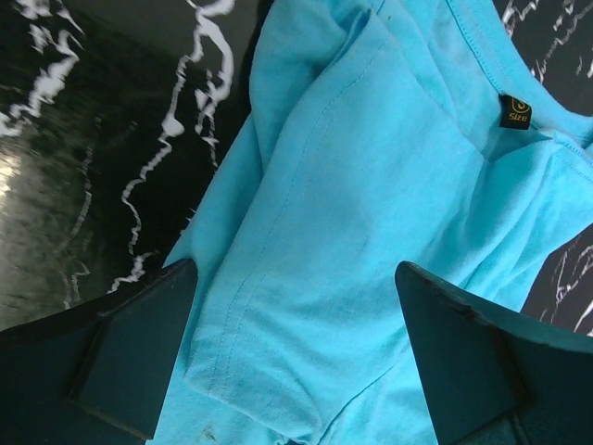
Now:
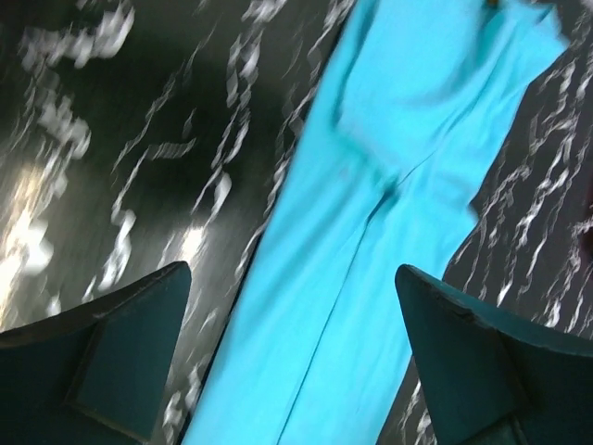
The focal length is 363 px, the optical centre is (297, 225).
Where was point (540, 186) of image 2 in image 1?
hidden
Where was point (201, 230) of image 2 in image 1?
out of view
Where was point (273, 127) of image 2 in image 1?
hidden
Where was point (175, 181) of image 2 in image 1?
out of view
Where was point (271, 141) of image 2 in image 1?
hidden
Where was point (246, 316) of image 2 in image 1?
out of view
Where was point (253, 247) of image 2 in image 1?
out of view
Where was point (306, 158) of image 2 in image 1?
hidden
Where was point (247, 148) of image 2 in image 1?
out of view
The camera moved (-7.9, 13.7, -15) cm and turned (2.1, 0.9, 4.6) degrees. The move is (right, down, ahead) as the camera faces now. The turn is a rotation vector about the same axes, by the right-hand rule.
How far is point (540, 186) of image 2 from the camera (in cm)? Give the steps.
Match in image 1: hidden, so can't triangulate
Depth by eye ≈ 43.5 cm
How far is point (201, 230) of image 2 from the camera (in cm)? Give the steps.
Match in image 1: out of view, so can't triangulate
Depth by eye ≈ 27.6 cm
